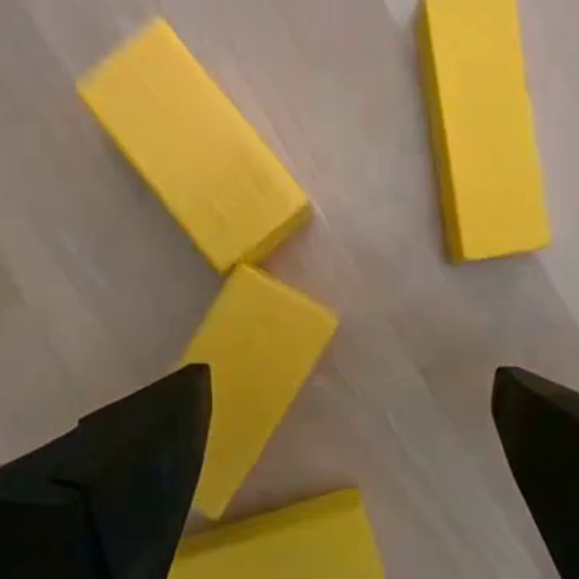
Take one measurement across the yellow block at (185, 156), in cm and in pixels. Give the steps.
True span ~ 2.8 cm
Opposite edges: (150, 184), (239, 114)
Span in the image = sqrt((239 - 150)**2 + (184 - 114)**2) = 113 px
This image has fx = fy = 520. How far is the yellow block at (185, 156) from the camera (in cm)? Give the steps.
Depth = focal length * true span / span in the image = 520 * 2.8 / 113 = 12.9 cm
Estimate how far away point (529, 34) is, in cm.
15.5
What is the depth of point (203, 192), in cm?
13.1
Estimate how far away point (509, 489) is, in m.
0.159
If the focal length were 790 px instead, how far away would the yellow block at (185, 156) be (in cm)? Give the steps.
Depth = focal length * true span / span in the image = 790 * 2.8 / 113 = 19.6 cm
